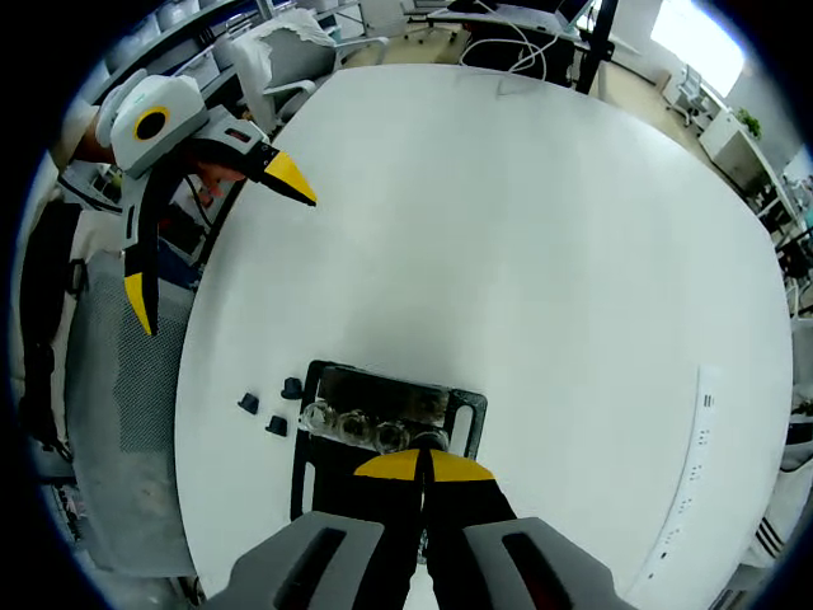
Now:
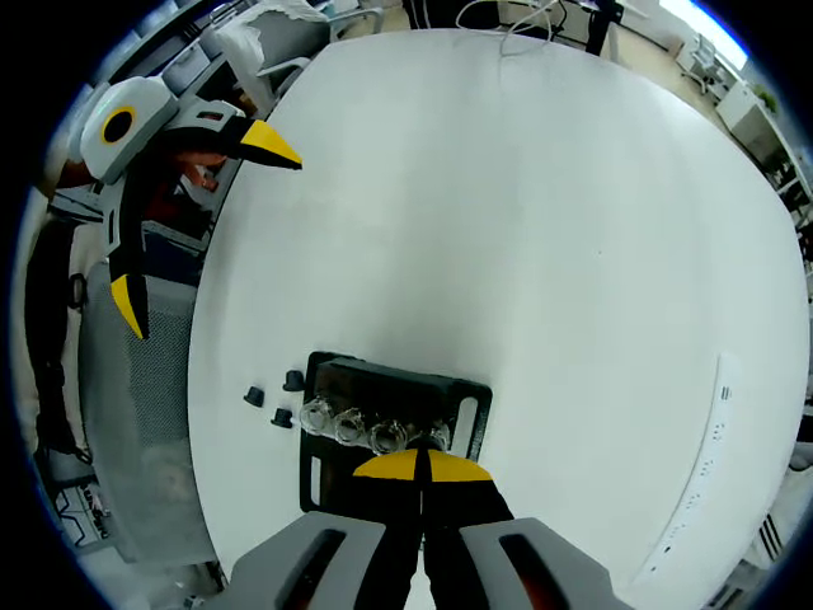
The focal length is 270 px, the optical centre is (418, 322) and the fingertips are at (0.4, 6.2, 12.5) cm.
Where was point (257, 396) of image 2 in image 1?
[252, 403]
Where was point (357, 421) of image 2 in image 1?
[361, 421]
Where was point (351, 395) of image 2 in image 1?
[353, 398]
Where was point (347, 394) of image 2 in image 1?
[349, 397]
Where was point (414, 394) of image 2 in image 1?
[416, 395]
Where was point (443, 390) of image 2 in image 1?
[444, 391]
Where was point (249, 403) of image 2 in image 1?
[243, 409]
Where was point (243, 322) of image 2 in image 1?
[240, 330]
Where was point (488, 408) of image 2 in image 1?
[483, 415]
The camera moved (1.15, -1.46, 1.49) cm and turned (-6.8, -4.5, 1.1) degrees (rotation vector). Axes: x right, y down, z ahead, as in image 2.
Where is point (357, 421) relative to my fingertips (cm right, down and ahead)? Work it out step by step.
Match in image 1: (361, 421)
Lens distortion: small
Corrected for the turn = (361, 421) rotated by (6.8, 4.5, -1.1) degrees = (386, 386)
Parallax in y = 386 - 421 = -35 px
Pixels from centre = 386 - 322 = 64 px
Depth = (focal length * move down - pixels from centre * move ahead) / parallax = (270 * (-1.46) - 64 * 1.49) / (-35) = (-394.2 - 95.36) / (-35) = -489.56 / (-35) = 14.0 cm
Right of the camera ~ -3.4 cm
Down from the camera ~ 5.5 cm
Offset = (right, down, depth) - fingertips = (-3.4, 5.5, 14.0) - (0.4, 6.2, 12.5) = (-3.8, -0.7, 1.5) cm
Would closing now pinch that exact spot? maybe
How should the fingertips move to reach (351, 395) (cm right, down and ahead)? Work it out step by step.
Match in image 1: (353, 398)
Lens distortion: small
Corrected for the turn = (353, 398) rotated by (6.8, 4.5, -1.1) degrees = (378, 364)
Parallax in y = 364 - 395 = -31 px
Pixels from centre = 364 - 322 = 42 px
Depth = (focal length * move down - pixels from centre * move ahead) / parallax = (270 * (-1.46) - 42 * 1.49) / (-31) = (-394.2 - 62.58) / (-31) = -456.78 / (-31) = 14.7 cm
Right of the camera ~ -3.9 cm
Down from the camera ~ 4.2 cm
Offset = (right, down, depth) - fingertips = (-3.9, 4.2, 14.7) - (0.4, 6.2, 12.5) = (-4.3, -2.0, 2.2) cm
Would closing now pinch that exact spot? no
